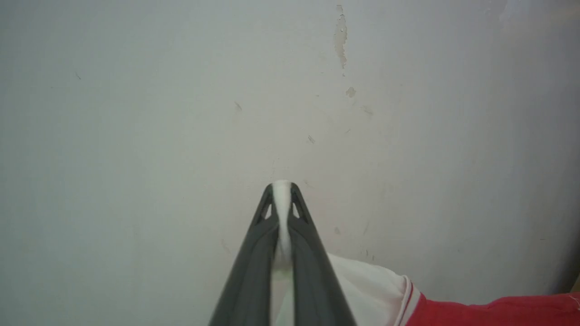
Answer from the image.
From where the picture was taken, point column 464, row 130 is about 42 centimeters away.
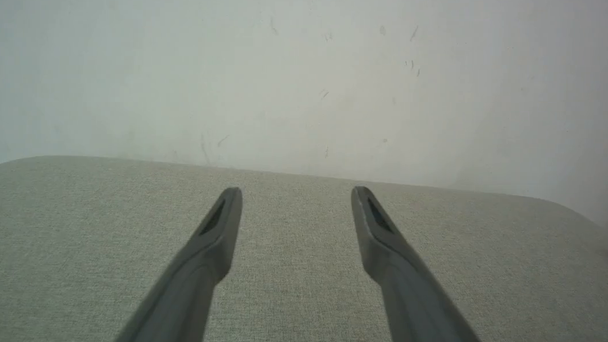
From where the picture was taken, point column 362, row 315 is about 25 centimeters away.
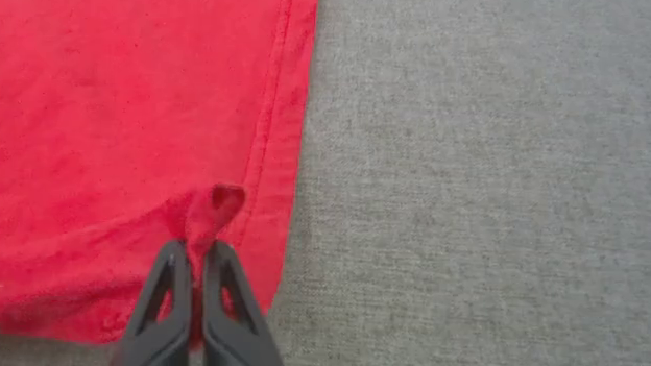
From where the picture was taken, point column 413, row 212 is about 19 centimeters away.
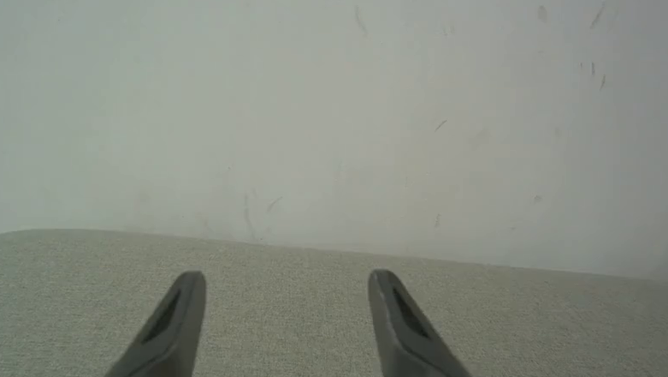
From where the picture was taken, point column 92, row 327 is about 28 centimeters away.
